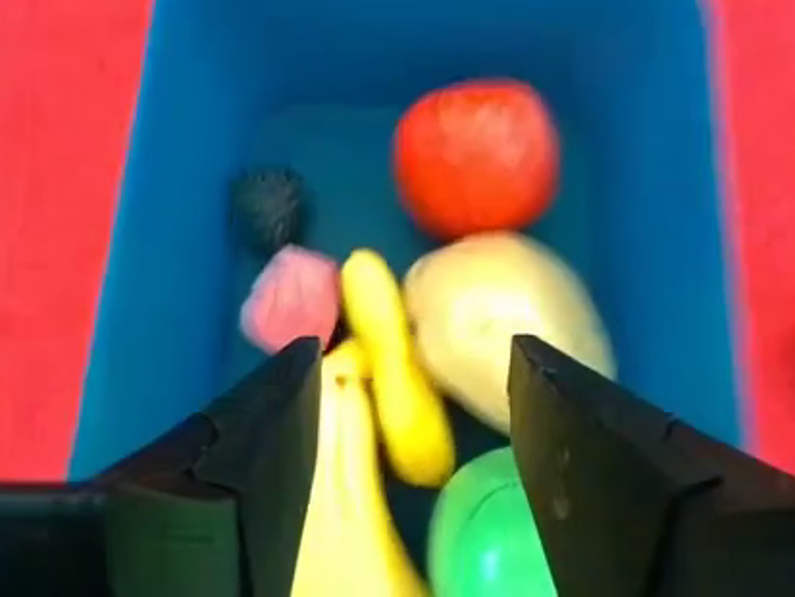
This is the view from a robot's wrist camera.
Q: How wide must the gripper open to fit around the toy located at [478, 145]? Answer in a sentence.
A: The true width of the toy located at [478, 145] is 0.044 m.
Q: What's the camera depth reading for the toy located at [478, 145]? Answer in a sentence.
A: Seen from the camera, the toy located at [478, 145] lies at a depth of 0.157 m.
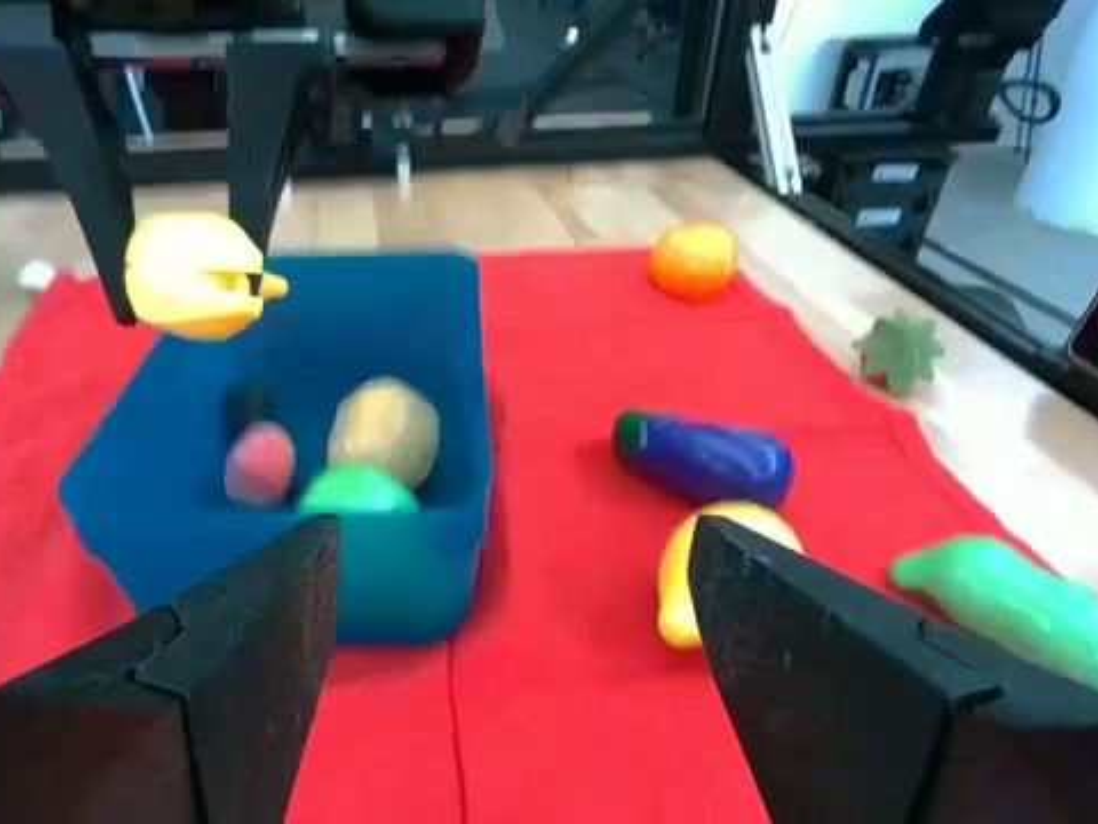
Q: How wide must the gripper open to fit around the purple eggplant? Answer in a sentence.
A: The true width of the purple eggplant is 0.030 m.
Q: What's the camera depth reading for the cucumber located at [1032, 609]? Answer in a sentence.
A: Seen from the camera, the cucumber located at [1032, 609] lies at a depth of 0.224 m.
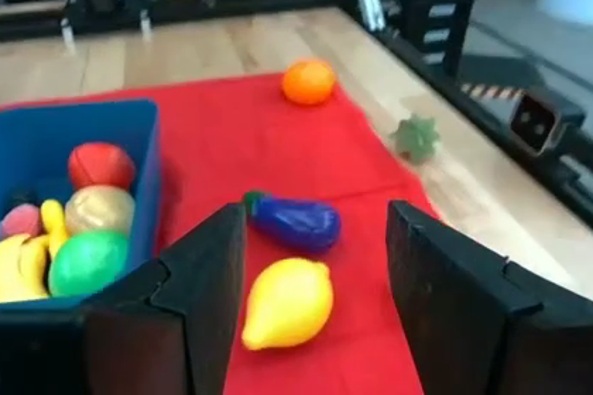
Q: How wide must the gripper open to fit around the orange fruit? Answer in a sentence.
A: The true width of the orange fruit is 0.053 m.
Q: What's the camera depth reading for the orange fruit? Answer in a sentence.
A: Seen from the camera, the orange fruit lies at a depth of 0.458 m.
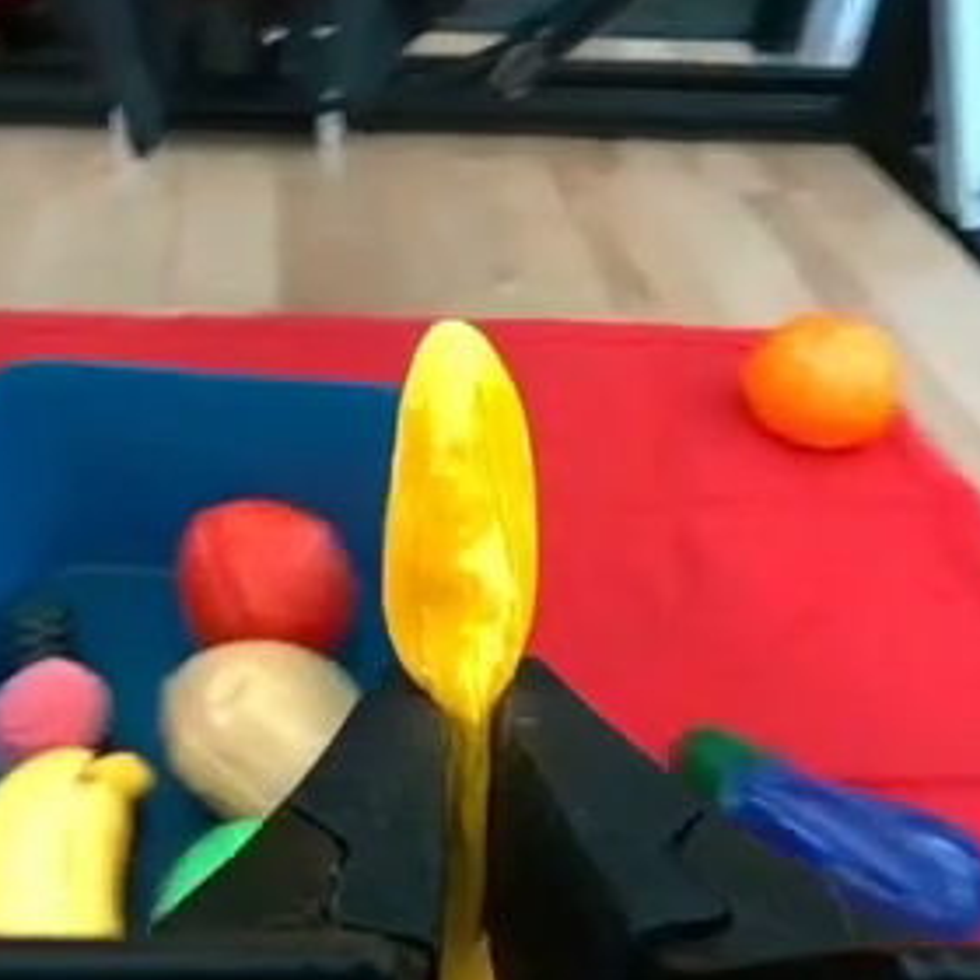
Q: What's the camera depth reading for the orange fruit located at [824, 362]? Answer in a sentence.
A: Seen from the camera, the orange fruit located at [824, 362] lies at a depth of 0.386 m.
